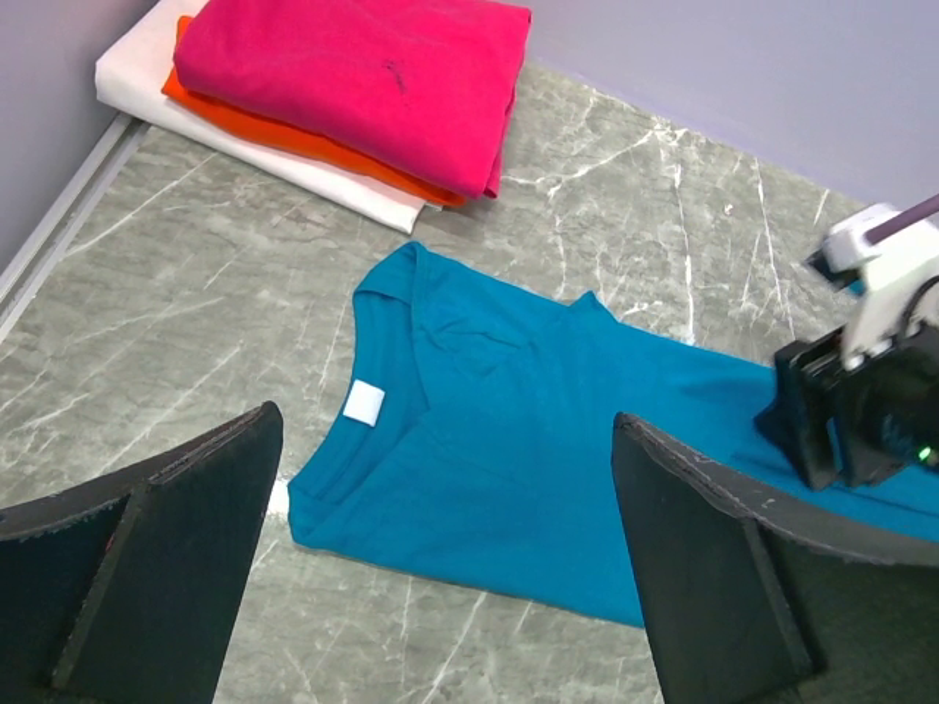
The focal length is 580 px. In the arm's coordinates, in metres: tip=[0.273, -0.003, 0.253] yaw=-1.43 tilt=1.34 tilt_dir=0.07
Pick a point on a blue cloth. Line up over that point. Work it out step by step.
Blue cloth: pixel (477, 484)
Where the gripper would land: (353, 540)
Error right in the picture ≈ 0.080 m
Error up in the picture ≈ 0.041 m
Picture right, in the arm's axes = (cos(yaw), sin(yaw)) = (cos(-1.43), sin(-1.43)) = (0.140, -0.990)
Picture up, in the arm's axes = (-sin(yaw), cos(yaw)) = (0.990, 0.140)
Move = error right × picture right + error up × picture up = 0.080 × (0.140, -0.990) + 0.041 × (0.990, 0.140) = (0.052, -0.073) m
Target = tip + move = (0.273, -0.003) + (0.052, -0.073) = (0.325, -0.076) m
Length of the move = √(0.052² + (-0.073)²) = 0.090 m
Lined up before moving (within 0.02 m)? 0.090 ≥ 0.02, so no
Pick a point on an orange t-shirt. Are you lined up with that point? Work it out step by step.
Orange t-shirt: pixel (261, 131)
Where the gripper would land: (353, 540)
Error right in the picture ≈ -0.098 m
Error up in the picture ≈ 0.282 m
Picture right, in the arm's axes = (cos(yaw), sin(yaw)) = (cos(-1.43), sin(-1.43)) = (0.140, -0.990)
Picture up, in the arm's axes = (-sin(yaw), cos(yaw)) = (0.990, 0.140)
Move = error right × picture right + error up × picture up = -0.098 × (0.140, -0.990) + 0.282 × (0.990, 0.140) = (0.265, 0.137) m
Target = tip + move = (0.273, -0.003) + (0.265, 0.137) = (0.538, 0.134) m
Length of the move = √(0.265² + 0.137²) = 0.298 m
Lined up (within 0.02 m)? 0.298 ≥ 0.02, so no
